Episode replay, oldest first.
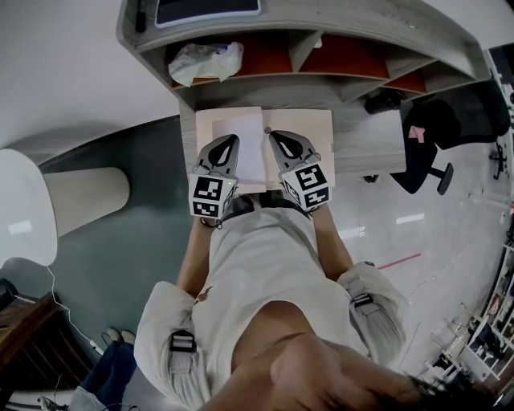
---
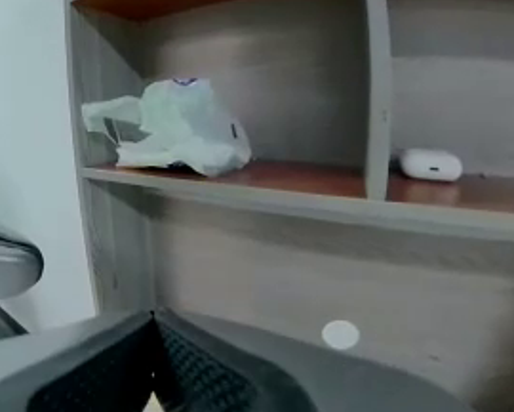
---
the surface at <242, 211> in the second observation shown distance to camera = 39.5 cm
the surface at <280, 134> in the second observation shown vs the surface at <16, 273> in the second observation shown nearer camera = the surface at <16, 273> in the second observation shown
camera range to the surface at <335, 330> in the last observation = 40.5 cm
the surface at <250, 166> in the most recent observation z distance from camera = 31.8 cm
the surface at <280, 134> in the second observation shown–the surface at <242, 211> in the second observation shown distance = 11.3 cm
